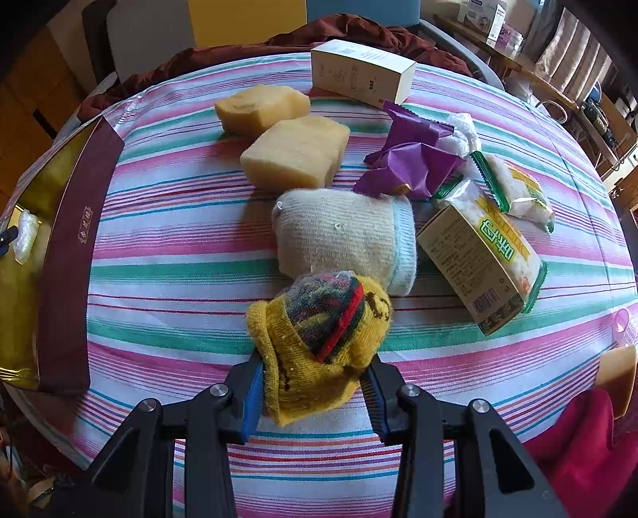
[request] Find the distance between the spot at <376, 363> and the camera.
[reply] Roughly 9.5 centimetres.
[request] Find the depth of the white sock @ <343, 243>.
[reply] Roughly 11.0 centimetres.
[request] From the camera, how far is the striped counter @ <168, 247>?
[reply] Roughly 15.4 centimetres.
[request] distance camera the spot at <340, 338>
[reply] Roughly 8.8 centimetres.
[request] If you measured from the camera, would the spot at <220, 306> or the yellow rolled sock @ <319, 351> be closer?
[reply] The yellow rolled sock @ <319, 351>.
